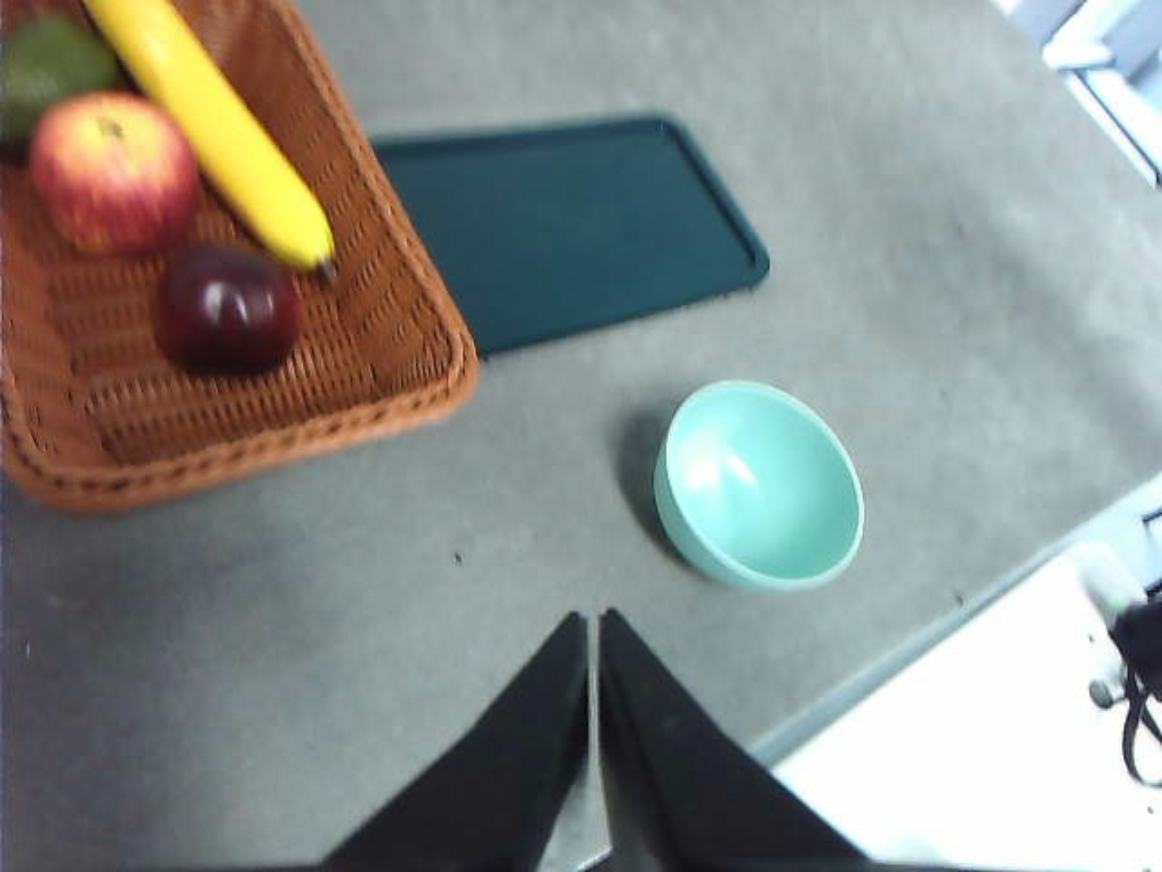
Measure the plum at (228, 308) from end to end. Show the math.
Real span ≈ 5.8 cm
Edge pixels: (228, 246), (228, 375)
Apparent span = 375 − 246 = 129 px
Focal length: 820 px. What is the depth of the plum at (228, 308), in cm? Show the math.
Distance = focal length × real span / apparent span = 820 × 5.8 / 129 = 36.9 cm
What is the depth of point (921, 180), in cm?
74.4
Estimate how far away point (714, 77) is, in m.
0.701
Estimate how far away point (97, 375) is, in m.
0.381
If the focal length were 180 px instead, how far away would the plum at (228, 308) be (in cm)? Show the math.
Distance = focal length × real span / apparent span = 180 × 5.8 / 129 = 8.1 cm
